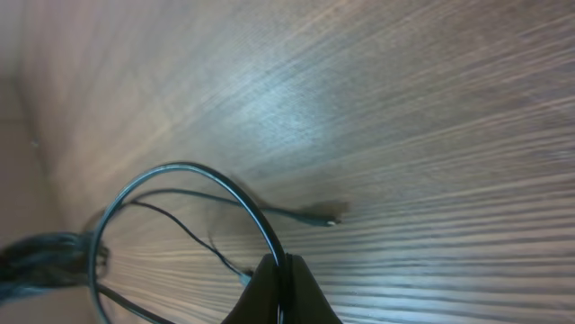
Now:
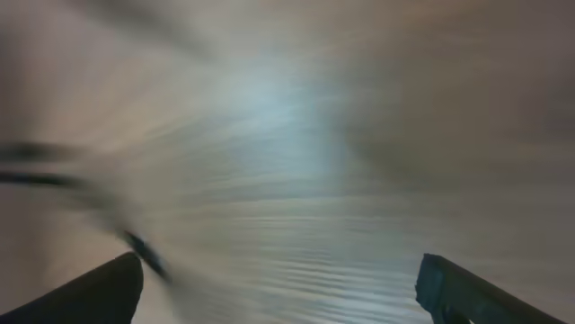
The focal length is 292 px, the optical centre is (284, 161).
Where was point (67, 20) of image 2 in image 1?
[95, 38]
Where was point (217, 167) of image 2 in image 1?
[245, 148]
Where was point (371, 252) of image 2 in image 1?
[398, 202]
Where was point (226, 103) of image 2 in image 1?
[247, 86]
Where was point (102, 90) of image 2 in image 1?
[132, 96]
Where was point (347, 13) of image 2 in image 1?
out of view
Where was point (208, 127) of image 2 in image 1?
[233, 112]
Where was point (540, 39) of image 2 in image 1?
out of view
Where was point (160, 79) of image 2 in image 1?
[184, 76]
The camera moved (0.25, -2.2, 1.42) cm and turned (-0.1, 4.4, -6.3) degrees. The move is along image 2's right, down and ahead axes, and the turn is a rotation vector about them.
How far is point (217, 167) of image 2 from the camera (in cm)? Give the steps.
Same point in image 1: (245, 148)
Lens distortion: small
With the camera's turn undone = (245, 148) rotated by (0.1, -4.4, 6.3) degrees = (224, 142)
Disparity in y = 142 − 167 = -25 px
Pixels from centre = 142 − 161 = -19 px
Depth = (focal length × move down − pixels from centre × move ahead) / disparity = (292 × (-2.2) − (-19) × 1.42) / (-25) = (-642.4 − (-26.98)) / (-25) = -615.42 / (-25) = 24.6 cm
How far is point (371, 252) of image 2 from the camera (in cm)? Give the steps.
Same point in image 1: (398, 202)
Lens distortion: small
With the camera's turn undone = (398, 202) rotated by (0.1, -4.4, 6.3) degrees = (368, 211)
Disparity in y = 211 − 252 = -41 px
Pixels from centre = 211 − 161 = 50 px
Depth = (focal length × move down − pixels from centre × move ahead) / disparity = (292 × (-2.2) − 50 × 1.42) / (-41) = (-642.4 − 71) / (-41) = -713.4 / (-41) = 17.4 cm
